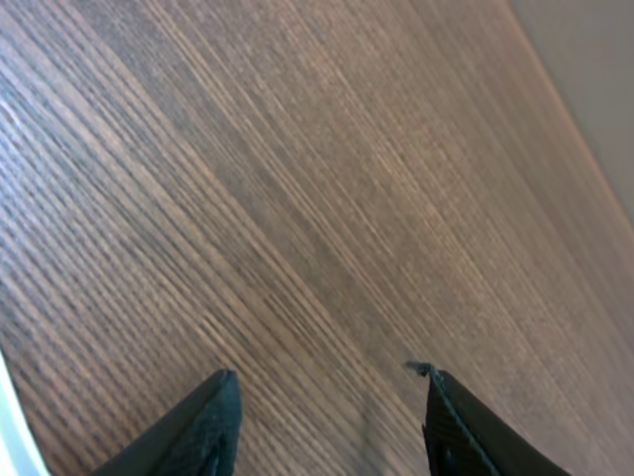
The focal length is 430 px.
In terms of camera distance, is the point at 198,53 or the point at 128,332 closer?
the point at 128,332

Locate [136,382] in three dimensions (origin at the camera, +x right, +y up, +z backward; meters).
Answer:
(-0.038, -0.031, -0.092)

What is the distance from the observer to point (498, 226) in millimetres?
189

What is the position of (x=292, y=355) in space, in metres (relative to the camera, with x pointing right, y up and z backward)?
(-0.006, -0.031, -0.114)

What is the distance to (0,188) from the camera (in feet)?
0.29

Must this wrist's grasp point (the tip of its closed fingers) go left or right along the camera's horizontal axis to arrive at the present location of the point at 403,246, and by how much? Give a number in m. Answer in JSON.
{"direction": "right", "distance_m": 0.027}

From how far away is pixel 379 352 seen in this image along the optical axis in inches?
5.17

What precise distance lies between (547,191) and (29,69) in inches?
9.05

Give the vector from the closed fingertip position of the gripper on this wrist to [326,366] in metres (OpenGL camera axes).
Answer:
(0.000, -0.002, -0.024)

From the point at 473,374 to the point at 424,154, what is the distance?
3.41 inches

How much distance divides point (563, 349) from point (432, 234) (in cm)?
9.4

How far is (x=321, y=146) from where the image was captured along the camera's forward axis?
141mm

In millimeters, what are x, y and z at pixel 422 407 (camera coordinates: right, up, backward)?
(33, -54, -134)

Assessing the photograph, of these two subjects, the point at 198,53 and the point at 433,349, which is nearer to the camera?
the point at 198,53

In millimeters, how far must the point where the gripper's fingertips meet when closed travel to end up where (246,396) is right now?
23

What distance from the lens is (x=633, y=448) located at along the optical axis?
0.21 m

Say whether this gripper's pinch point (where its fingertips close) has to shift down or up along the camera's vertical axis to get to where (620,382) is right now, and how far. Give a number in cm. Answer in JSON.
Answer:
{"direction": "down", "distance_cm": 4.2}

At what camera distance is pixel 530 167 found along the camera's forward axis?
22.3cm

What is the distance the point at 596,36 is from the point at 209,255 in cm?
27.2

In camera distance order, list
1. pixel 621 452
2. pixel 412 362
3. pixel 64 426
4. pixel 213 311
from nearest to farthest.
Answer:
pixel 64 426 → pixel 213 311 → pixel 412 362 → pixel 621 452

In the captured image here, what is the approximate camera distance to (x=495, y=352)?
0.536 feet

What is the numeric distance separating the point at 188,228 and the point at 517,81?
8.63 inches

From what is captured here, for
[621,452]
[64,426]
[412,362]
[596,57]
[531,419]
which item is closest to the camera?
[64,426]

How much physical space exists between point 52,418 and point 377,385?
0.269ft

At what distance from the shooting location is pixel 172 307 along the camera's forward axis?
0.10 metres

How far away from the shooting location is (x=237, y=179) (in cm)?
11.9

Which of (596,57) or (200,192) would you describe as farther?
(596,57)
